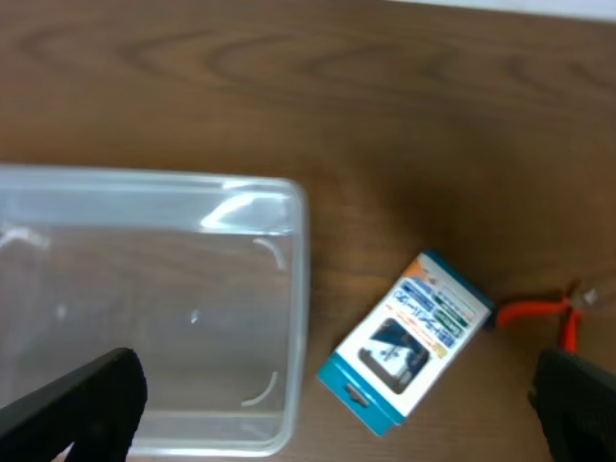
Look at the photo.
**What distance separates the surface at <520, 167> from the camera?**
approx. 41.3 cm

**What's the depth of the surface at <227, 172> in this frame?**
approx. 42.2 cm

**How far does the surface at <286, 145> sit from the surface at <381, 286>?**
approx. 17.1 cm

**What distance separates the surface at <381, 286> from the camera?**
approx. 38.2 cm

